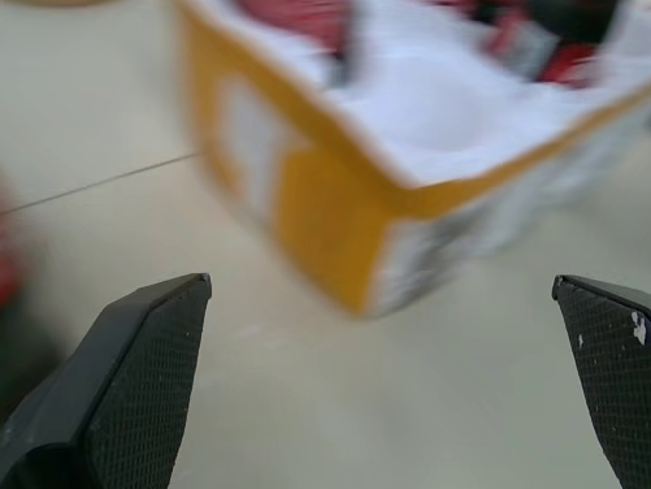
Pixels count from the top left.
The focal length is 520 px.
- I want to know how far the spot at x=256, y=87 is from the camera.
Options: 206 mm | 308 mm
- 206 mm
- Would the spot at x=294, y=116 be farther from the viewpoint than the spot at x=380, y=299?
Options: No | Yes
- No
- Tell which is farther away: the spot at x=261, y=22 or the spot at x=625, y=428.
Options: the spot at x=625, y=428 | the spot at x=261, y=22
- the spot at x=261, y=22
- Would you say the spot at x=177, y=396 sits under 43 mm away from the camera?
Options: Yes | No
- No
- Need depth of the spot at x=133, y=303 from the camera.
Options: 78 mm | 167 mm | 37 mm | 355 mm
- 78 mm
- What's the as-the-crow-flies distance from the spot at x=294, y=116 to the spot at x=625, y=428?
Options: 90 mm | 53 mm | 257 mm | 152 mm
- 152 mm
